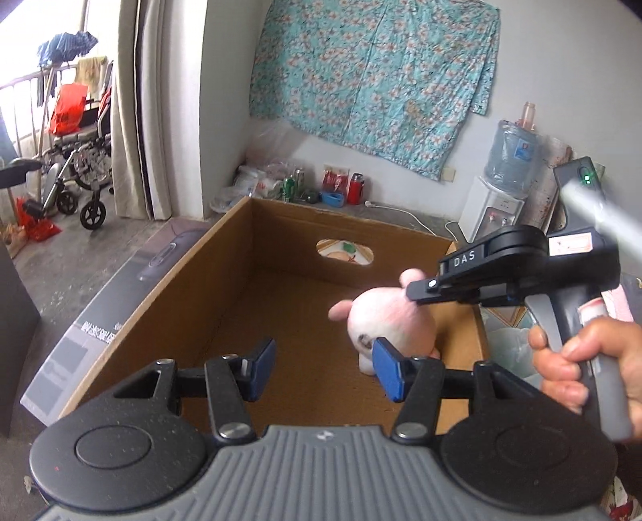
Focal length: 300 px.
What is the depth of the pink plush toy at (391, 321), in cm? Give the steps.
True span: about 8.7 cm
Opposite edges: (348, 333), (430, 312)
Apparent span = sqrt((430 - 348)^2 + (333 - 312)^2) = 85 px
Distance = focal length * true span / apparent span = 300 * 8.7 / 85 = 30.7 cm
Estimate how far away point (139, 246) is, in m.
1.287
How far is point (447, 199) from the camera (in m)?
1.842
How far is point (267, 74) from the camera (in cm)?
154.7
